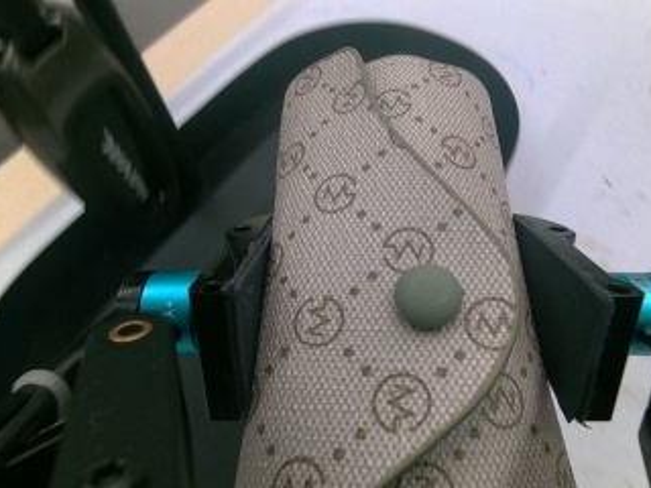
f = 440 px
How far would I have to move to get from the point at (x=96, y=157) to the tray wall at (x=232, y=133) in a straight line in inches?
4 inches
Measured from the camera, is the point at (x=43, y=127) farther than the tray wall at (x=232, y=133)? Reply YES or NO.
NO
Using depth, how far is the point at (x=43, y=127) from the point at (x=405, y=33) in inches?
8 inches
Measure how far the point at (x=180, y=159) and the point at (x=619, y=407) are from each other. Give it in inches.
9 inches
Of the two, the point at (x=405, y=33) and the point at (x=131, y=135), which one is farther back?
the point at (x=405, y=33)
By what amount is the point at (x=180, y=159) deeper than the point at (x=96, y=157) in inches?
2 inches
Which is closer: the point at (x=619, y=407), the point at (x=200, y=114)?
the point at (x=619, y=407)
